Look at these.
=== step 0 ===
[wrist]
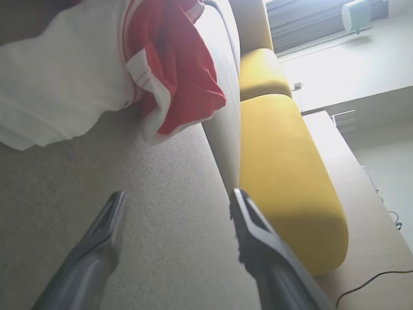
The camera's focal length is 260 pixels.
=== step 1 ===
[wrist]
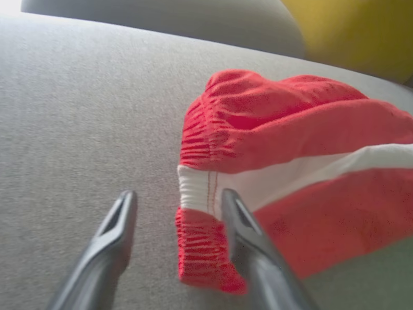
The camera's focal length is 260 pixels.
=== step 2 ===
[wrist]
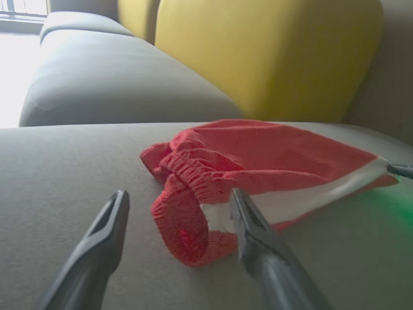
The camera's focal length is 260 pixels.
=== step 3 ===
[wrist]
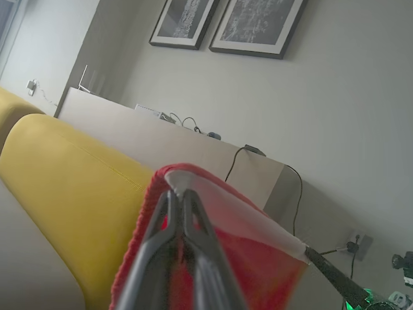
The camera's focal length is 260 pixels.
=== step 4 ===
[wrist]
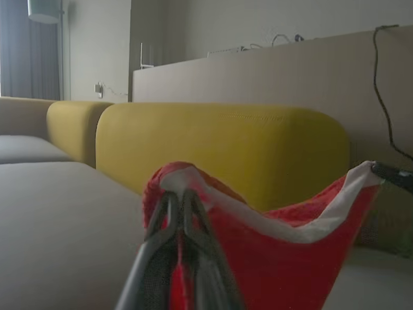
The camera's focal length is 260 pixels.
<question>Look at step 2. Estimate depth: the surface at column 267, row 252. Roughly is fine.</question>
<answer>Its depth is about 8cm.</answer>
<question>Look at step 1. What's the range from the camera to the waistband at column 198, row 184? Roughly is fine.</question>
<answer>It's roughly 12cm from the lens.</answer>
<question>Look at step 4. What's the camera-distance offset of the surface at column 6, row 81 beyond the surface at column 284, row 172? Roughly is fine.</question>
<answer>It's 193cm farther away.</answer>
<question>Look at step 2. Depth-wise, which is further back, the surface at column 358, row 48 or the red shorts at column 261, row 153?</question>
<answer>My answer is the surface at column 358, row 48.</answer>
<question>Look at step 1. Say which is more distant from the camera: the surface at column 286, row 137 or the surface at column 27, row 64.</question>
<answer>That's the surface at column 27, row 64.</answer>
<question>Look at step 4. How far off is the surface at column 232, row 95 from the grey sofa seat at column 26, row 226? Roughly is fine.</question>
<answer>Close to 81cm.</answer>
